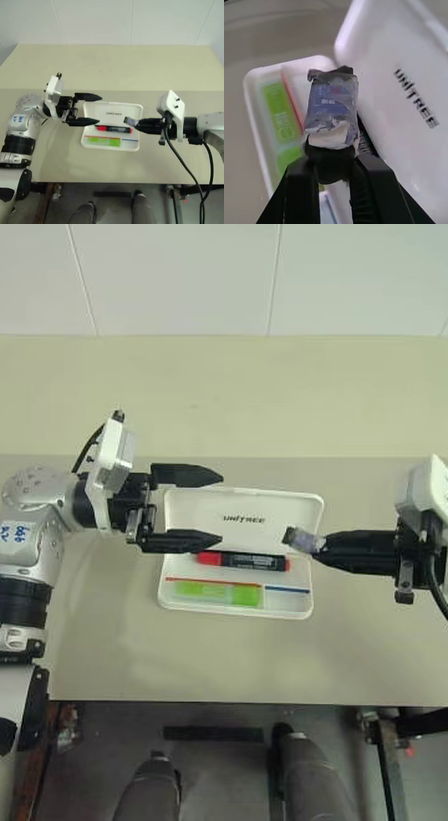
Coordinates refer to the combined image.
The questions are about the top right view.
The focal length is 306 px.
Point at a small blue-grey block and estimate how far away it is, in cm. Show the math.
Pixel: (331, 105)
Edges: (307, 110), (356, 108)
Apparent span = sqrt((356 - 307)^2 + (110 - 108)^2) = 49 px
Physical span ≈ 1.6 cm
Distance = focal length * physical span / apparent span = 306 * 1.6 / 49 = 10.0 cm
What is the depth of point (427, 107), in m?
0.194
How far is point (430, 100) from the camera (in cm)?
19.2
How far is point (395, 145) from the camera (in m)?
0.225
